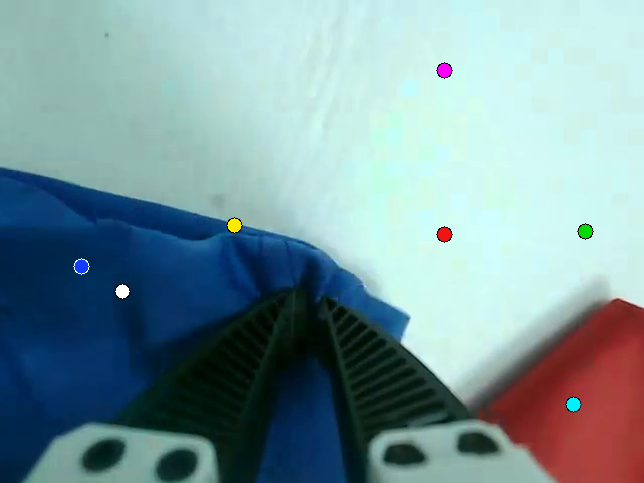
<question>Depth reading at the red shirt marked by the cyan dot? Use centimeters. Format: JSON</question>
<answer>{"value_cm": 15.1}</answer>
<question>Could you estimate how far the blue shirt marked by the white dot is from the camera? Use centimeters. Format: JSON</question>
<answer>{"value_cm": 12.5}</answer>
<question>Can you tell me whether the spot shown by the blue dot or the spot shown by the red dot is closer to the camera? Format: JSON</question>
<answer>{"value": "spot shown by the blue dot"}</answer>
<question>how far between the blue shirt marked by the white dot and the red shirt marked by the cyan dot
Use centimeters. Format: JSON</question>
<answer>{"value_cm": 14.5}</answer>
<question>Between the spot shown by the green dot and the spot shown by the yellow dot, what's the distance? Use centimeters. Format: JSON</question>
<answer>{"value_cm": 12.6}</answer>
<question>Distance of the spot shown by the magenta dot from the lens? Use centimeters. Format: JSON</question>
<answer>{"value_cm": 15.0}</answer>
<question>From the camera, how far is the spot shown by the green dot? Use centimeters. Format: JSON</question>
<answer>{"value_cm": 16.7}</answer>
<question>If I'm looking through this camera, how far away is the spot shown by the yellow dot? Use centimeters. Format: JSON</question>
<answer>{"value_cm": 13.8}</answer>
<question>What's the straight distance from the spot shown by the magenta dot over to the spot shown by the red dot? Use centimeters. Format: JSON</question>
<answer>{"value_cm": 5.4}</answer>
